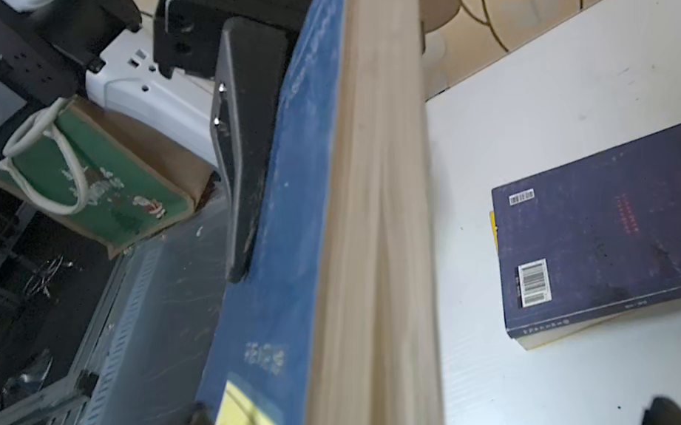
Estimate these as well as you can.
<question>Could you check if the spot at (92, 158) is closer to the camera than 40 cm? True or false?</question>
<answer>false</answer>
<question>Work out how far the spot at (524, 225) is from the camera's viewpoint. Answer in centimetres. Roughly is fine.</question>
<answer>45 cm</answer>
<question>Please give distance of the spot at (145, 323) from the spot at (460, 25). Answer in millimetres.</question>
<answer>614 mm</answer>
